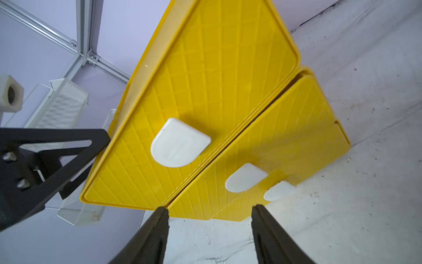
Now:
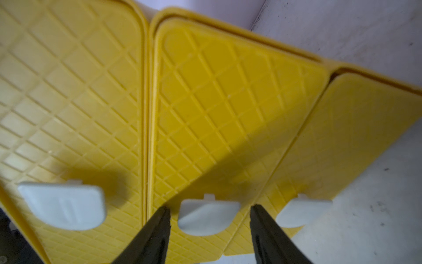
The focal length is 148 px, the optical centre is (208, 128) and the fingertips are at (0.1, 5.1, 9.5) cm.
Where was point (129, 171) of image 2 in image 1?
[222, 135]
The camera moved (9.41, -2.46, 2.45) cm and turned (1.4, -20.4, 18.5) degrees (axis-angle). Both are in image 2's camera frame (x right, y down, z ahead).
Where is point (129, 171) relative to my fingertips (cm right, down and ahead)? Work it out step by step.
In image 1: (222, 135)
Lens distortion: small
With the camera's turn undone = (222, 135) rotated by (-1.4, 20.4, -18.5) degrees = (281, 125)
Disparity in x = 281 − 129 = 152 px
Pixels from centre = 281 − 208 = 73 px
Depth = (focal length × move right − pixels from centre × move ahead) ÷ disparity = (148 × 9.41 − 73 × 2.45) ÷ 152 = (1392.68 − 178.85) ÷ 152 = 1213.83 ÷ 152 = 8.0 cm
Right of the camera ≈ -4.2 cm
Down from the camera ≈ 2.1 cm
From the fingertips = (right, down, depth) − fingertips = (-4.2, 2.1, 8.0) − (0.1, 5.1, 9.5) = (-4.3, -3.0, -1.5) cm
Would the fingertips close on that exact spot? no
